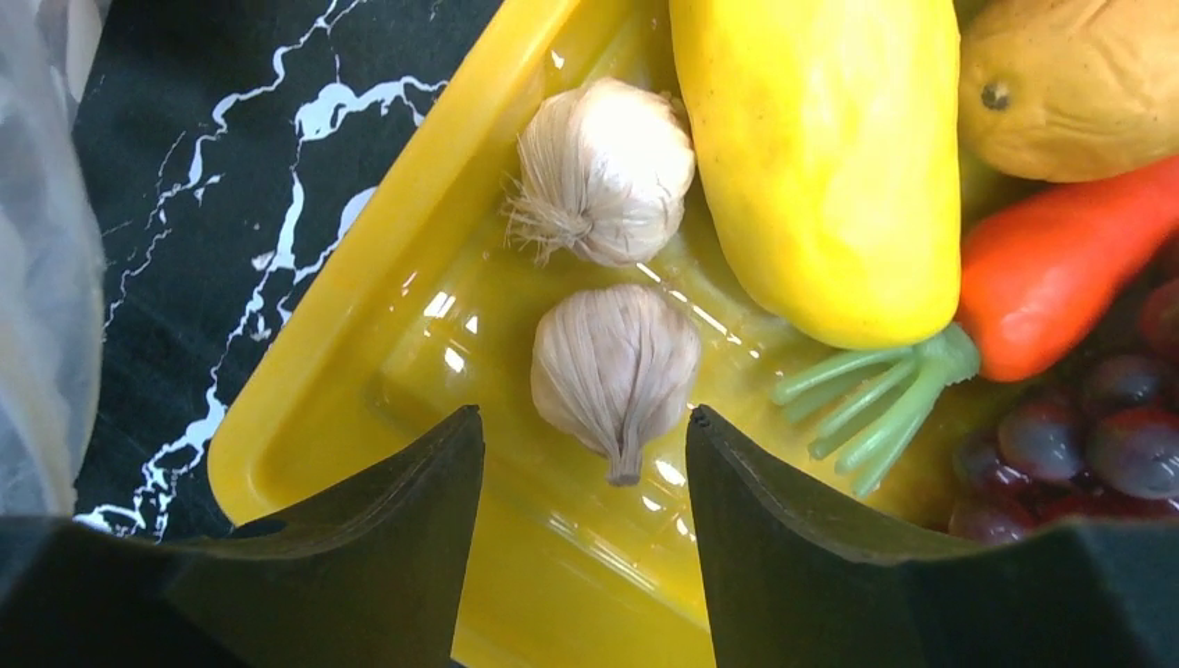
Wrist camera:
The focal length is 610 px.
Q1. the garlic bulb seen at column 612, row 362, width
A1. 4.4 centimeters

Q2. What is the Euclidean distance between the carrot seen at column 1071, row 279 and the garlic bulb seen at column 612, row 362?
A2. 12.0 centimeters

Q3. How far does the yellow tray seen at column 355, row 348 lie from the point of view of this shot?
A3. 14.4 centimeters

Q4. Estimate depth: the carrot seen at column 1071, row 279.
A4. 15.3 centimeters

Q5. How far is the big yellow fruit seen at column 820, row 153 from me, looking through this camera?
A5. 13.1 centimeters

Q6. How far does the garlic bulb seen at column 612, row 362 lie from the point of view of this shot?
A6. 15.1 centimeters

